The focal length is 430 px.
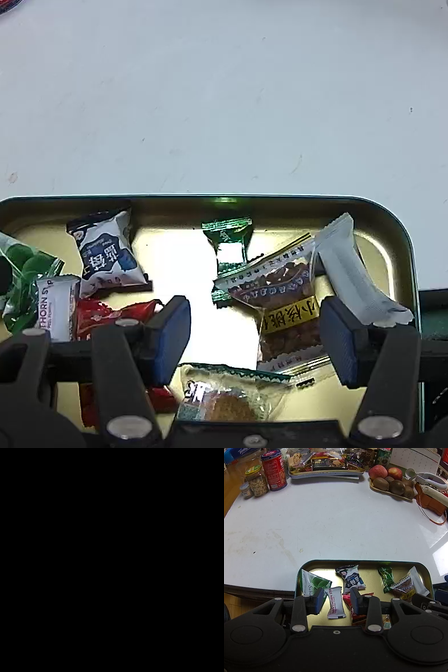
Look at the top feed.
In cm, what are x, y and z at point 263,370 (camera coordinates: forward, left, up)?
(24.7, -2.3, -8.9)

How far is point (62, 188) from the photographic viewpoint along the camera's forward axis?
1.098 ft

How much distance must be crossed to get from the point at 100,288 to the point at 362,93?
260 millimetres

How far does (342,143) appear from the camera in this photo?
319 mm

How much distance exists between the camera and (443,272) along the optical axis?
26.5cm

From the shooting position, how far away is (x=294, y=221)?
0.28 meters

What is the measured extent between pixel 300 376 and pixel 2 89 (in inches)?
15.95

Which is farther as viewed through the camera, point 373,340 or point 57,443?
point 373,340

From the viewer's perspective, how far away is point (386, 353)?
0.08 m

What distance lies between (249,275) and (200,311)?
46mm

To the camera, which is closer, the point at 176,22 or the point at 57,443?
the point at 57,443

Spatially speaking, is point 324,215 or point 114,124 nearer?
point 324,215

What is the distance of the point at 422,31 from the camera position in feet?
1.19

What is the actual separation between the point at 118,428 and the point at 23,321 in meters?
0.26

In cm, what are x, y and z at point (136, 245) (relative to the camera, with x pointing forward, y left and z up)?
(29.8, 6.2, -1.5)

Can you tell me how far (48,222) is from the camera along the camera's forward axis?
12.25 inches

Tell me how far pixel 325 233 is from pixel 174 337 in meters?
0.17

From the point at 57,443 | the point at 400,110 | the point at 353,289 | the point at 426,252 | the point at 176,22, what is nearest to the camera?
the point at 57,443

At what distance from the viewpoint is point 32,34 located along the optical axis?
0.44 meters

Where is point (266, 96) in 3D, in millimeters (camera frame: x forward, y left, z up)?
(347, -35, 107)

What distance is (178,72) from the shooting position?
14.70 inches

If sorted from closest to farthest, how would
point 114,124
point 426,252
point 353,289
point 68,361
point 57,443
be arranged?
point 57,443
point 68,361
point 353,289
point 426,252
point 114,124

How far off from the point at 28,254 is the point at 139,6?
11.92 inches
